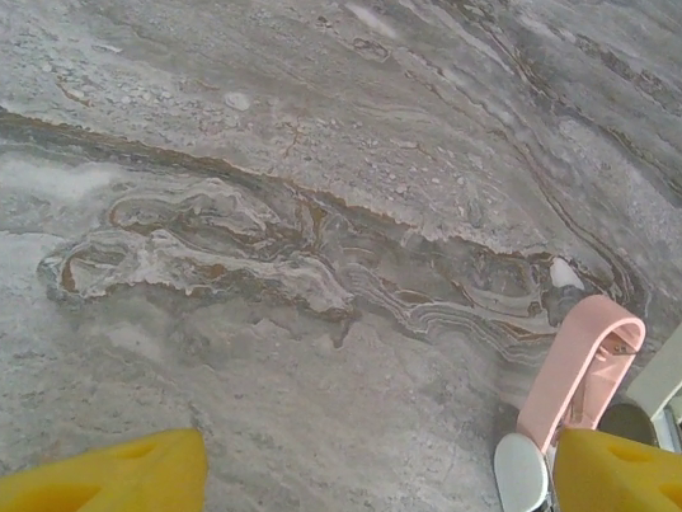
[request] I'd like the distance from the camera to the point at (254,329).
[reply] 17.6 cm
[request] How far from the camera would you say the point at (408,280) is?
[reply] 21.1 cm
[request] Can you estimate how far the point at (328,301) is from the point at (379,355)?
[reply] 2.8 cm
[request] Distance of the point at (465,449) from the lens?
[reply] 18.3 cm
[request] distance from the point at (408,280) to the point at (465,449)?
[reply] 7.1 cm
